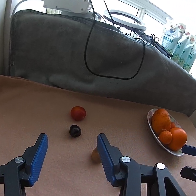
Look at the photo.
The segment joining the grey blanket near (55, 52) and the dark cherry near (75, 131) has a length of 0.187 metres.
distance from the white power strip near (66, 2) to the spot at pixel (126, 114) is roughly 0.335 metres
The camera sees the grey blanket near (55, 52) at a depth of 0.263 metres.
